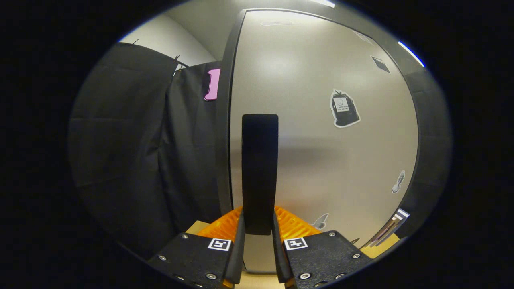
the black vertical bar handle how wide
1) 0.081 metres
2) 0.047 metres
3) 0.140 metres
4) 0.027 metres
4
